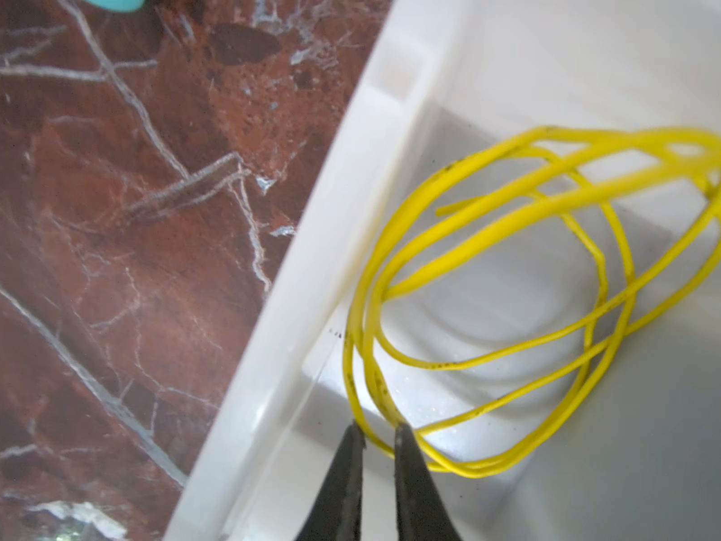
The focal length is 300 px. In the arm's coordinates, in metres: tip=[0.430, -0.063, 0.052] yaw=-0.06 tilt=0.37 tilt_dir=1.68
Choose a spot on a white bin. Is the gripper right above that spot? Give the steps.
White bin: pixel (322, 281)
Where the gripper would land: (381, 382)
Gap right in the picture ≈ -0.007 m
Gap up in the picture ≈ 0.054 m
Picture right, in the arm's axes = (cos(yaw), sin(yaw)) = (cos(-0.06), sin(-0.06)) = (0.998, -0.060)
Picture up, in the arm's axes = (-sin(yaw), cos(yaw)) = (0.060, 0.998)
Move = gap right × picture right + gap up × picture up = -0.007 × (0.998, -0.060) + 0.054 × (0.060, 0.998) = (-0.004, 0.054) m
Goal = tip + move = (0.430, -0.063) + (-0.004, 0.054) = (0.426, -0.009) m
Distance to move = √((-0.004)² + 0.054²) = 0.054 m
Lined up (within 0.02 m)? 0.054 ≥ 0.02, so no
